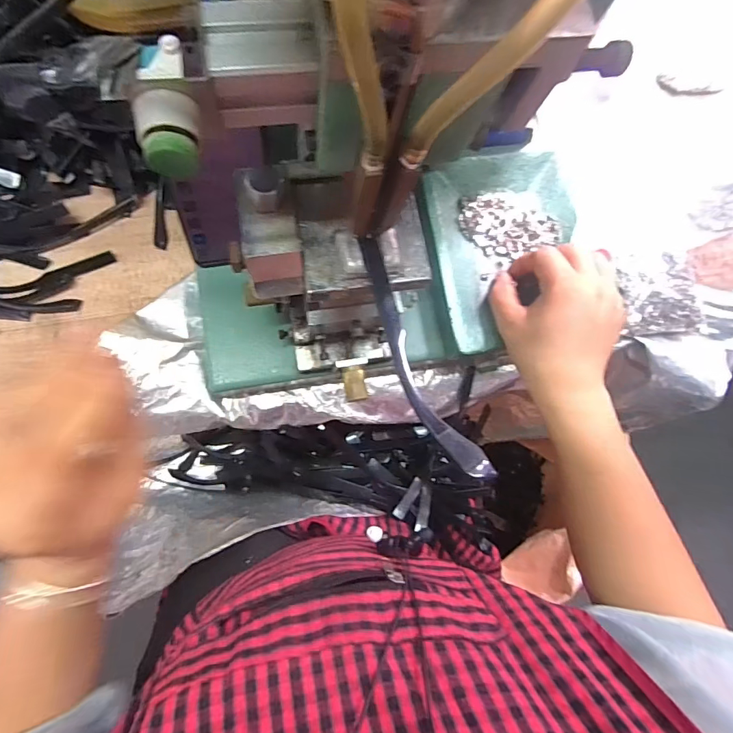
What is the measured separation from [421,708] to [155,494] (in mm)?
428

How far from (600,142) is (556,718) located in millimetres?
729

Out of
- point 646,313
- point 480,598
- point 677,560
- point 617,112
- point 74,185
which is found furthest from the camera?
point 617,112

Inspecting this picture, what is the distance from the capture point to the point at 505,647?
25.7 cm

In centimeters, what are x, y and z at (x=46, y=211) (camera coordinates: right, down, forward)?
(-33.1, -16.0, 40.8)

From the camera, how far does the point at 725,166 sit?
0.649m

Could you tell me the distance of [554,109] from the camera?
0.646 m

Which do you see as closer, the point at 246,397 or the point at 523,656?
the point at 523,656

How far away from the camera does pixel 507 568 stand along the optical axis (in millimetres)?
696

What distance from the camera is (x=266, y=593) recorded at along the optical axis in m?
0.283

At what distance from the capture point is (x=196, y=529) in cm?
45.7

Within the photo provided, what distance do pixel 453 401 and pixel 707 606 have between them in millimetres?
262

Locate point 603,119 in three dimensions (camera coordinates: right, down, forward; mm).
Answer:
(351, -370, 654)

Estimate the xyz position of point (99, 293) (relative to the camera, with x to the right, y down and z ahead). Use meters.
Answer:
(-0.281, -0.076, 0.418)

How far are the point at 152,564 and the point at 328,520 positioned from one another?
0.188 metres

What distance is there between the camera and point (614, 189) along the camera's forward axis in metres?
0.645

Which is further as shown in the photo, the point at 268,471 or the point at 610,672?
the point at 268,471

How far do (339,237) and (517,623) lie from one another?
26.3 centimetres

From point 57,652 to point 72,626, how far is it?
0.054ft

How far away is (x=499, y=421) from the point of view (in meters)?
0.866

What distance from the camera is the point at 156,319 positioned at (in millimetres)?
415

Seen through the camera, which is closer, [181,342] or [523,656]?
[523,656]

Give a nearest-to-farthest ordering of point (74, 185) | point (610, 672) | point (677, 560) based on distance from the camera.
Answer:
point (610, 672), point (677, 560), point (74, 185)
